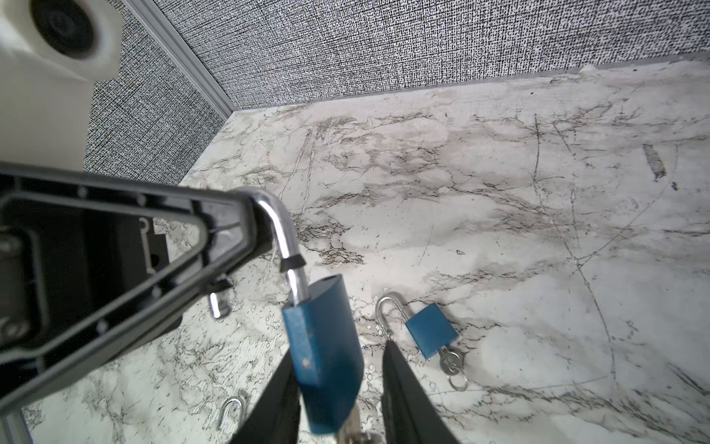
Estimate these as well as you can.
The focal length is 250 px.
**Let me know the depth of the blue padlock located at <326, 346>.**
Approximately 7 cm.

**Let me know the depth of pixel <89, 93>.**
Approximately 11 cm.

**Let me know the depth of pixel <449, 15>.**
Approximately 39 cm.

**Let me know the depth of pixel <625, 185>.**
Approximately 25 cm.

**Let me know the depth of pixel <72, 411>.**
Approximately 38 cm.

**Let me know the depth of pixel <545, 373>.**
Approximately 20 cm.

